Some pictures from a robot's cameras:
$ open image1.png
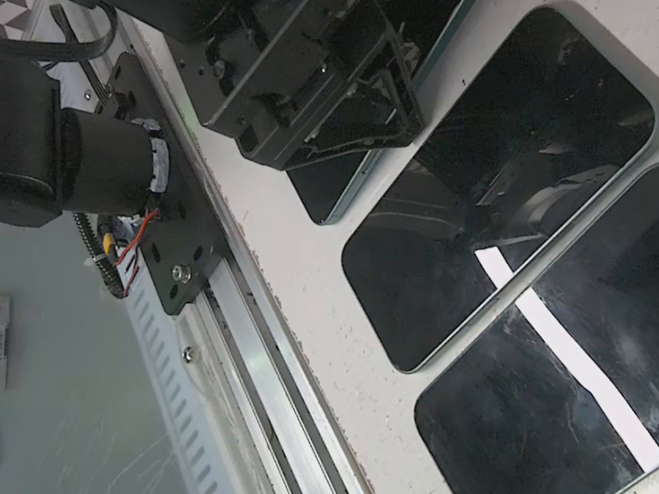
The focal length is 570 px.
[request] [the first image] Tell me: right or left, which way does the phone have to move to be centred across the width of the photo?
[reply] left
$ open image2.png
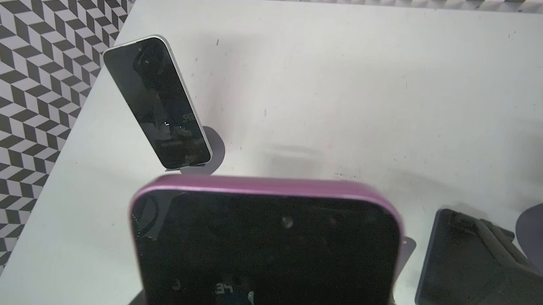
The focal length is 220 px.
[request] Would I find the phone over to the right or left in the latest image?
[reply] left
